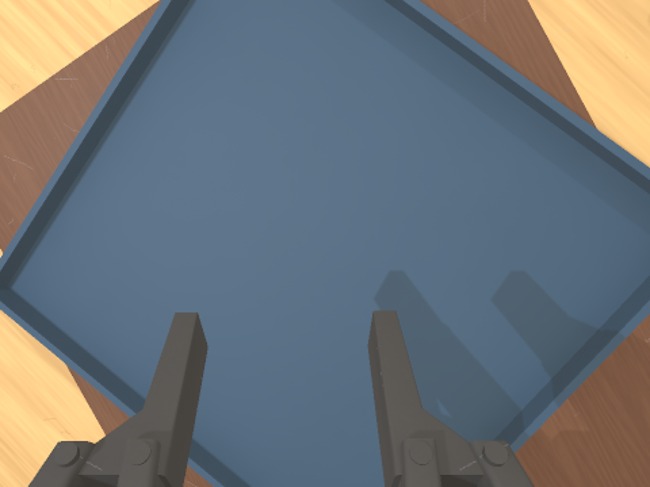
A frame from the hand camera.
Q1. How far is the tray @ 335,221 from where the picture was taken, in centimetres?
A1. 23.4 centimetres

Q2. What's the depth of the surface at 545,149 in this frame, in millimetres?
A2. 221 millimetres

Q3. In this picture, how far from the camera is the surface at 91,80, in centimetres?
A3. 24.1 centimetres

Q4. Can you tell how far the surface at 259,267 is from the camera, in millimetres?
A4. 240 millimetres

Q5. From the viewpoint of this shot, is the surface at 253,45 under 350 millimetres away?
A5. Yes

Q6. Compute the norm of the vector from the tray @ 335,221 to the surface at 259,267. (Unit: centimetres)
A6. 4.8 centimetres

